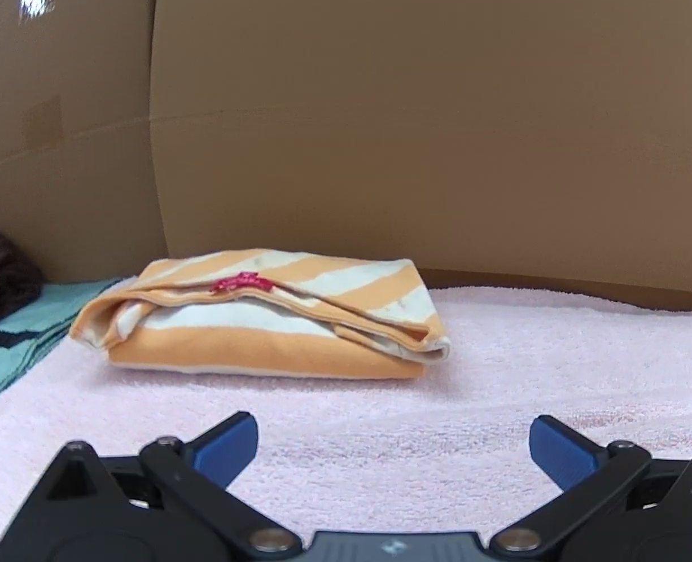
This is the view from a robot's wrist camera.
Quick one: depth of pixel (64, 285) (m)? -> Looking through the camera, pixel (64, 285) is about 0.444 meters away.
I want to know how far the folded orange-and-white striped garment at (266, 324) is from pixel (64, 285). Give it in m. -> Between the folded orange-and-white striped garment at (266, 324) and pixel (64, 285), the distance is 0.362 meters.
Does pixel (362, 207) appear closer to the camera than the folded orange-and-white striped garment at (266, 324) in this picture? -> No
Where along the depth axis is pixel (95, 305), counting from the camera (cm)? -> Pixel (95, 305) lies at roughly 25.9 centimeters from the camera.
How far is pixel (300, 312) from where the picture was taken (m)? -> Pixel (300, 312) appears at a camera distance of 0.265 meters.
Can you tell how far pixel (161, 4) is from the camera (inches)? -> Along the camera's viewing axis, pixel (161, 4) is 10.8 inches out.
